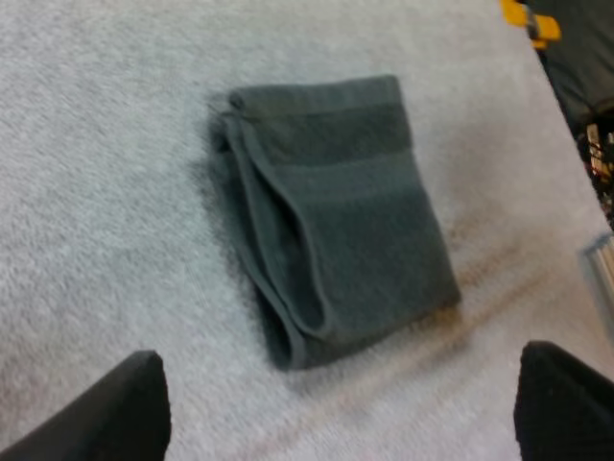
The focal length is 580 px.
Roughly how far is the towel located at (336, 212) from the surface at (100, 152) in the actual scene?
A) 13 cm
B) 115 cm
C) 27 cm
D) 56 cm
A

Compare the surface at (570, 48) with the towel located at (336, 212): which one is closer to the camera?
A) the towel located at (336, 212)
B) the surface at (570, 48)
A

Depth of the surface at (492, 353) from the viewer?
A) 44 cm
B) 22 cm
A

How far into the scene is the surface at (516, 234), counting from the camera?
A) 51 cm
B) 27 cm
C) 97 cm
A

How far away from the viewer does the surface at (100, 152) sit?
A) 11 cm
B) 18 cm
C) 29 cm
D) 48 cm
C

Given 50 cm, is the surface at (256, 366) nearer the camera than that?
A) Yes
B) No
A

